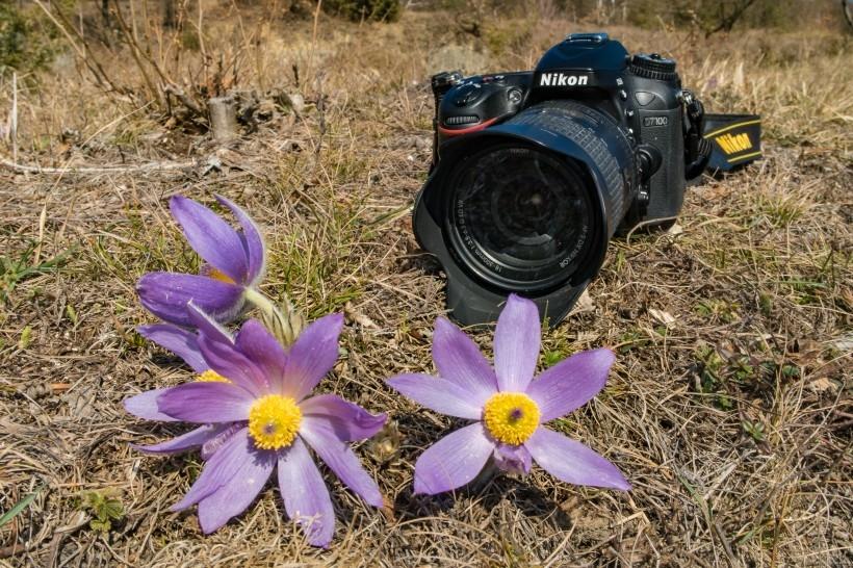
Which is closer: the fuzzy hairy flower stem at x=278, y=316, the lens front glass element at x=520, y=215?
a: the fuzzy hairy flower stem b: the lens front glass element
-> a
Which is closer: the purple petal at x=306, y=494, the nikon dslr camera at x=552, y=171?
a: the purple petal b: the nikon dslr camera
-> a
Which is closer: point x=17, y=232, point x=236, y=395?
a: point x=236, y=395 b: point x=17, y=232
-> a
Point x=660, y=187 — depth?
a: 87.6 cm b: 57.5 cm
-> b
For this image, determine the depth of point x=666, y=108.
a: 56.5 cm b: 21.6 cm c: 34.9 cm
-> a
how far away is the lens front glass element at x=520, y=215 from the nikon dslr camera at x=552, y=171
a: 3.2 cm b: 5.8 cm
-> a
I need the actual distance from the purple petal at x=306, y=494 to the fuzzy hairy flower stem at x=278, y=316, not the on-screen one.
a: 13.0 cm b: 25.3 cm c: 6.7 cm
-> c
